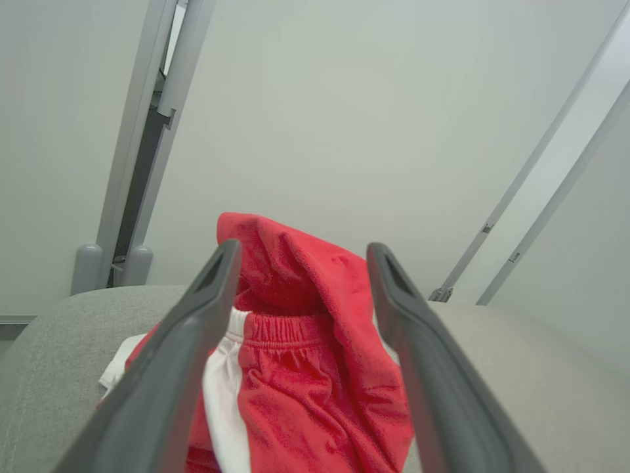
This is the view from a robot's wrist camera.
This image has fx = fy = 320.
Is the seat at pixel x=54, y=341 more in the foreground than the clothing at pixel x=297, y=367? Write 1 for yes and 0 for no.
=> 0
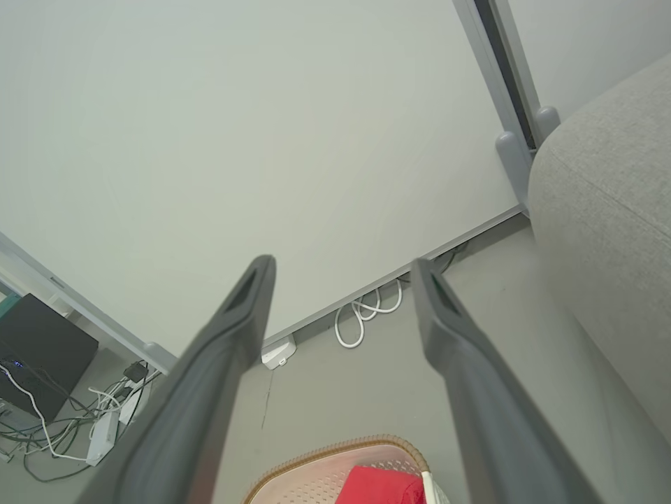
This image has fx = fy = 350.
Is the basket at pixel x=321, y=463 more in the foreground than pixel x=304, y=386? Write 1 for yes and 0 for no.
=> 1
